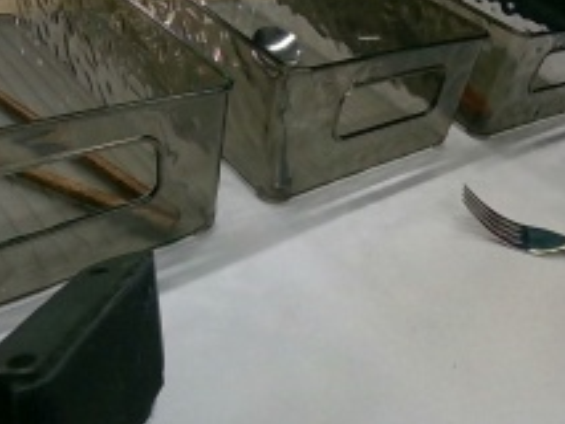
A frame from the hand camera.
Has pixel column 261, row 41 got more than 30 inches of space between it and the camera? No.
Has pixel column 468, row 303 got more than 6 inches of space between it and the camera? Yes.
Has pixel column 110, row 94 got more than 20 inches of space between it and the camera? No.
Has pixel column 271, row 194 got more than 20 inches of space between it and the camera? No.
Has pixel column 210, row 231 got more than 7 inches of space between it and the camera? Yes.
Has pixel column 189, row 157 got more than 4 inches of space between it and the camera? Yes.
